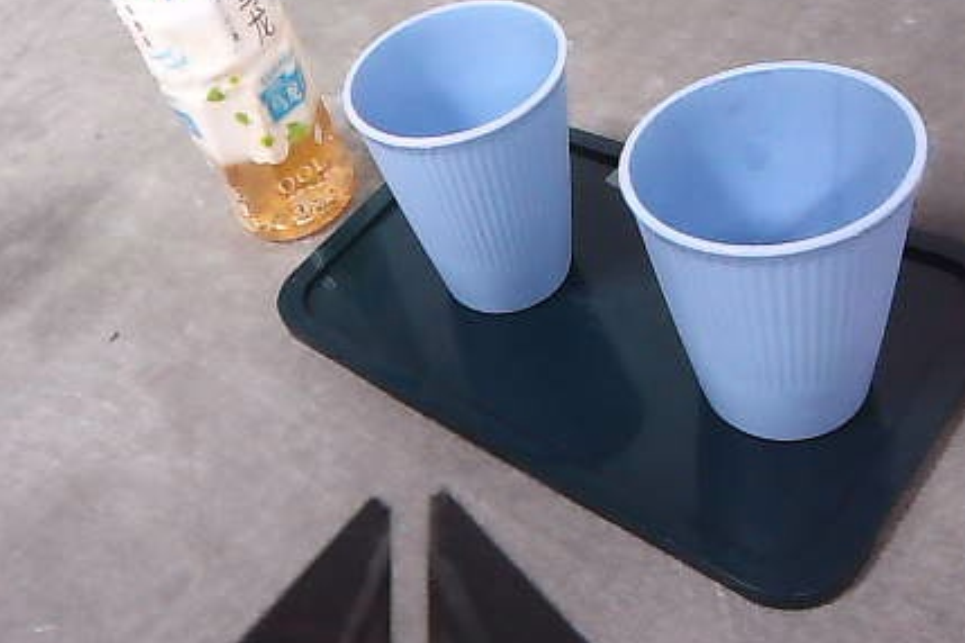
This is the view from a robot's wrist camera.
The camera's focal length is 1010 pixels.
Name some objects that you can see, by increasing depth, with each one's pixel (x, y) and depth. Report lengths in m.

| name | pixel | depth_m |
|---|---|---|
| blue plastic cup | [772, 203] | 0.344 |
| blue plastic cup | [460, 109] | 0.410 |

